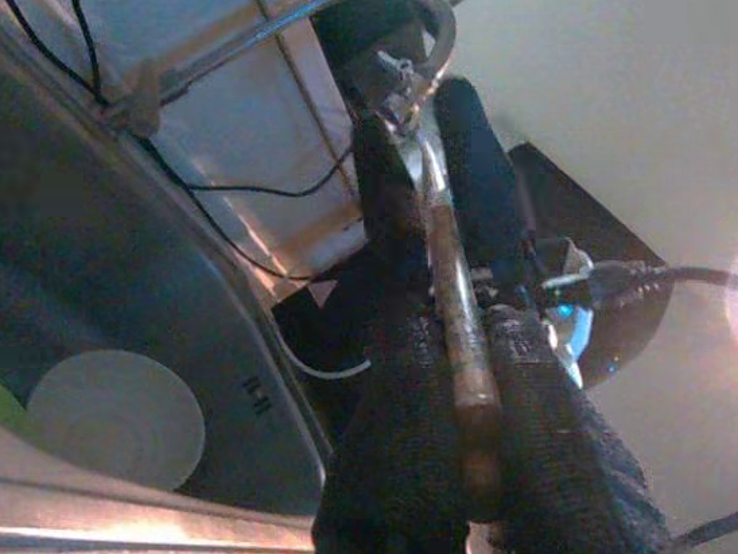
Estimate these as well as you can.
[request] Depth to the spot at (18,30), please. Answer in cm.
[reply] 45.4 cm
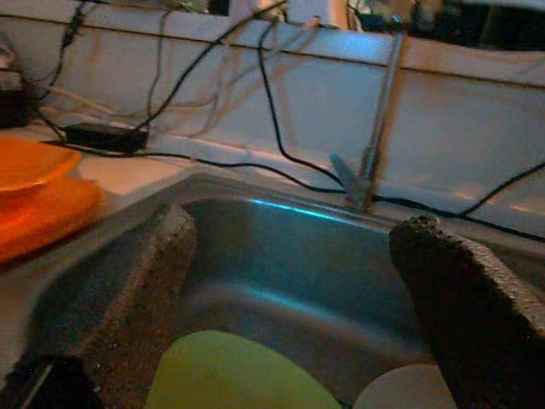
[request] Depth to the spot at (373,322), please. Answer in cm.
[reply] 48.0 cm
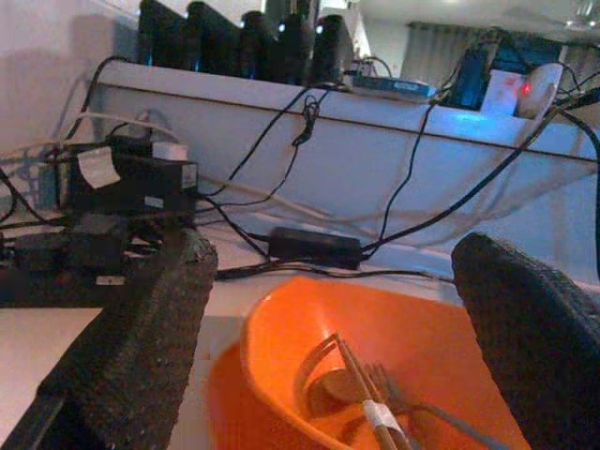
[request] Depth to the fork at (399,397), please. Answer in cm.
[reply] 28.1 cm
